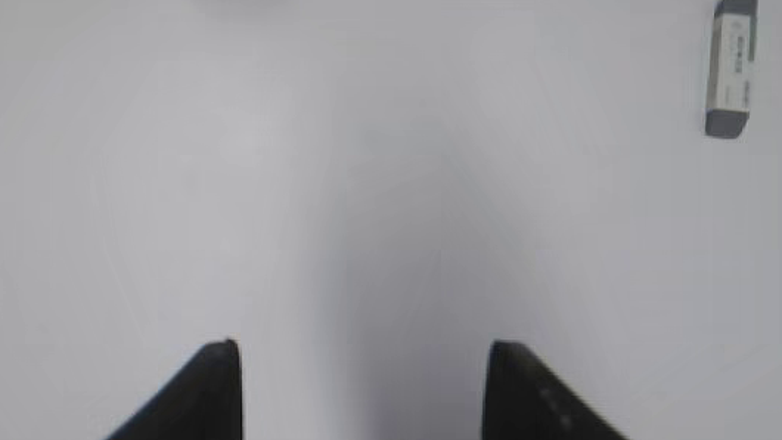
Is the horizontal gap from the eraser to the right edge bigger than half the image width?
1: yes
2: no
2: no
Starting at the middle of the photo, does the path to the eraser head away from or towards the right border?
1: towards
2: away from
1: towards
